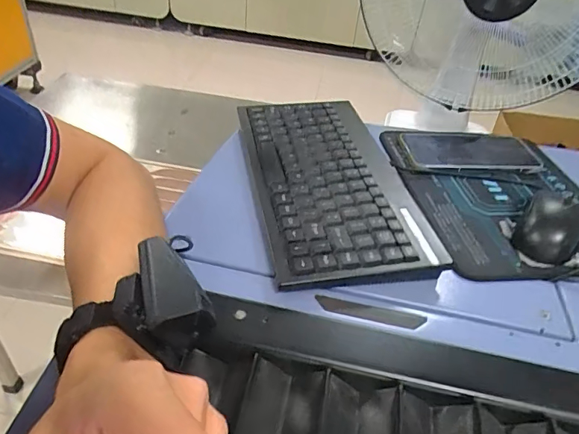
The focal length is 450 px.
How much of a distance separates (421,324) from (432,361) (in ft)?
0.129

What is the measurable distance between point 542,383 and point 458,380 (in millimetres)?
63

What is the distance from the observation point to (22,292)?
921 mm

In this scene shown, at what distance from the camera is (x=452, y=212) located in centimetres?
46.3

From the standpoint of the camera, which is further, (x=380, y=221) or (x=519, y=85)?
(x=519, y=85)

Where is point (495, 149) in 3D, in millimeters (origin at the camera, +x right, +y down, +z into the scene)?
(245, -80, 540)

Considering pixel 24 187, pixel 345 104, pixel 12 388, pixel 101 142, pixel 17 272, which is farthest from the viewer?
pixel 12 388

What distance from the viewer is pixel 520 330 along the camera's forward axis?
1.179 ft

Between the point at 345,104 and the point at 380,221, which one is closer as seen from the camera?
the point at 380,221

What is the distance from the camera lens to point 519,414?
31.0 cm

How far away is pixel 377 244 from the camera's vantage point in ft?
1.244

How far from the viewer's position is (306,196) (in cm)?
42.5

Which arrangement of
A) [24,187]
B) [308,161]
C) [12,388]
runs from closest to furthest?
[24,187]
[308,161]
[12,388]

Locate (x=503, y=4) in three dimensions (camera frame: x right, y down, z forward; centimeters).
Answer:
(35.4, -35.2, 75.2)

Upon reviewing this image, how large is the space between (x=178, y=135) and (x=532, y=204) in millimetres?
793

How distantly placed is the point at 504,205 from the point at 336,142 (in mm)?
191

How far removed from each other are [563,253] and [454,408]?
0.671ft

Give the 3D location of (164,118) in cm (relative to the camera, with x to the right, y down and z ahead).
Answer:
(-29.8, -23.4, 108.3)

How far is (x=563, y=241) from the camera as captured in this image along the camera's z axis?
418 millimetres

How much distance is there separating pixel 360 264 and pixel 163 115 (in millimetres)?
859

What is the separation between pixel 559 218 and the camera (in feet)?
1.402

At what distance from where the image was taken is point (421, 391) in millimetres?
314

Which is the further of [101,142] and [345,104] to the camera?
[345,104]
